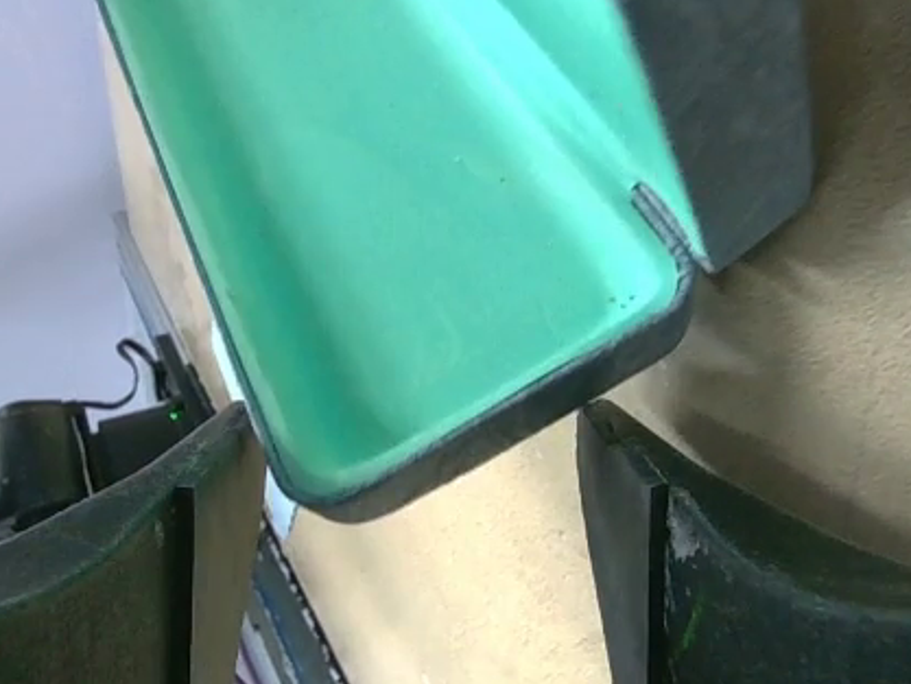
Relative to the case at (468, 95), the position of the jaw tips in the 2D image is lower.
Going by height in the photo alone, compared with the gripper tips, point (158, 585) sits lower.
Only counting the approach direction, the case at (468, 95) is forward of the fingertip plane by 4 cm.
